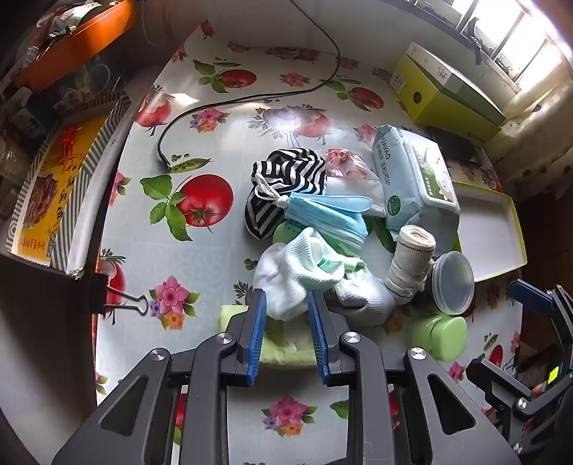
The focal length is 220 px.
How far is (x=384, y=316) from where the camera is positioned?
0.20 m

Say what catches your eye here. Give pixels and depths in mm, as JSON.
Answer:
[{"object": "blue face mask", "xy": [330, 214], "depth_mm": 192}, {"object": "wipes pack", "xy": [411, 178], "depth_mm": 210}, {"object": "bandage roll", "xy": [411, 260], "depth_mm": 184}, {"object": "striped pouch", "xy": [286, 175], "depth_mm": 204}, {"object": "binder clip", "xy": [99, 293], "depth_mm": 191}, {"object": "green towel", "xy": [282, 343], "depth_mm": 177}]

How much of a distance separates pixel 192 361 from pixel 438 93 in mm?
467

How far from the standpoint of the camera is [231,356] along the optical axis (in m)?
0.07

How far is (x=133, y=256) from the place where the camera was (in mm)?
210

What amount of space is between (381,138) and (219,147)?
21.8 cm

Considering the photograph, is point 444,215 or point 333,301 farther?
point 444,215

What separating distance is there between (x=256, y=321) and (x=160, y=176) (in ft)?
0.78

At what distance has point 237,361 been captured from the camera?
70 millimetres

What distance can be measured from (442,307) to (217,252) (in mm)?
244

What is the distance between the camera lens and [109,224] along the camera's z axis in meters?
0.21

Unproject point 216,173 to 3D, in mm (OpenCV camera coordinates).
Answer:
(-83, -81, 250)

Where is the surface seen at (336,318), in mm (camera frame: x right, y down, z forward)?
(24, 37, 97)

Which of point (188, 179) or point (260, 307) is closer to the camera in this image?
point (260, 307)

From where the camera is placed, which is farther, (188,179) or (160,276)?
(188,179)

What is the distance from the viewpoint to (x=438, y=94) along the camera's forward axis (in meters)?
0.25

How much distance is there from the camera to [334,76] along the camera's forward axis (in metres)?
0.35

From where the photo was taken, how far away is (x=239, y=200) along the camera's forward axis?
0.24 m
